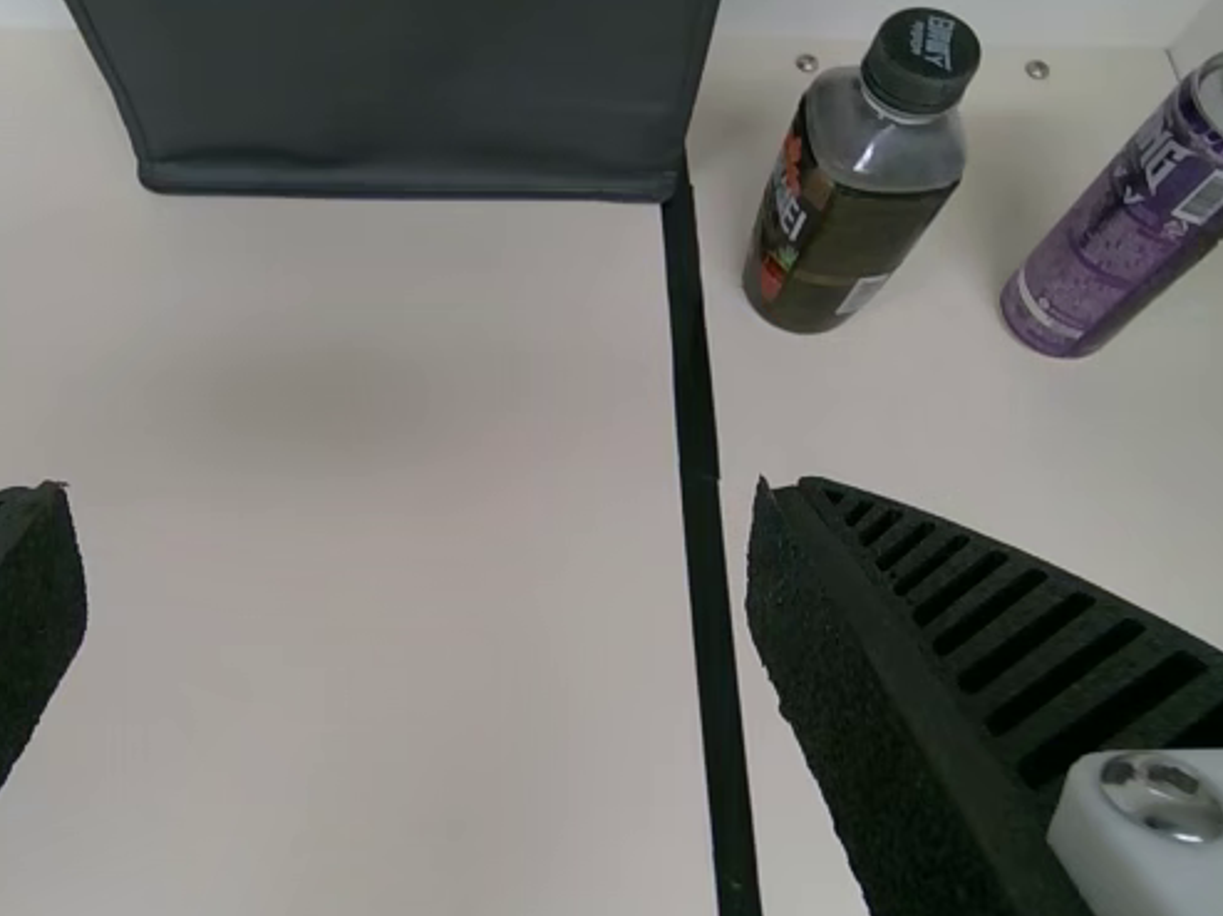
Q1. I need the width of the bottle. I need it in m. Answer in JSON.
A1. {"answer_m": 0.074}

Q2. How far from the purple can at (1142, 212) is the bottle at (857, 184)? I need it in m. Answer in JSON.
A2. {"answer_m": 0.130}

